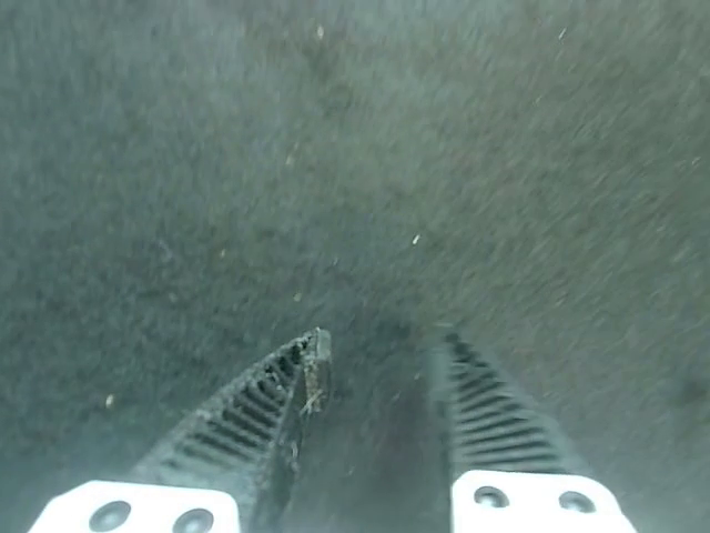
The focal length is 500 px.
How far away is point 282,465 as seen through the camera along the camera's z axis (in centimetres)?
9.4

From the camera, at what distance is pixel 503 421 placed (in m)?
0.092

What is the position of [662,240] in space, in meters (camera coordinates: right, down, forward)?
(0.097, -0.006, 0.157)

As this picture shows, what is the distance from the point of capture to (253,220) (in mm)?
129

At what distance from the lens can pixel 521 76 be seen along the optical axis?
149mm

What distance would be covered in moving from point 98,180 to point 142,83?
1.04 inches

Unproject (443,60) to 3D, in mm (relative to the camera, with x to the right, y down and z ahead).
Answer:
(27, -56, 143)

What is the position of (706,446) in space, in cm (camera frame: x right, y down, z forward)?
(11.1, 5.8, 15.6)

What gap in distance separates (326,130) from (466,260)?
0.053 meters

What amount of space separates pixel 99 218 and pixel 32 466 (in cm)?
6.0

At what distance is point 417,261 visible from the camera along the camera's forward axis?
138 mm

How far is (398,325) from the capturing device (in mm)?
136

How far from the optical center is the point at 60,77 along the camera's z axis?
12.2cm

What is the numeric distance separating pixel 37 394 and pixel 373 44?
12.2 centimetres

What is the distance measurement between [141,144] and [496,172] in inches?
3.78

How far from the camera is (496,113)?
14.6cm

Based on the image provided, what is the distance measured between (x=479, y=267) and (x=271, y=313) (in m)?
0.060

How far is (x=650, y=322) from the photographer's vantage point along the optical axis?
15.4 centimetres
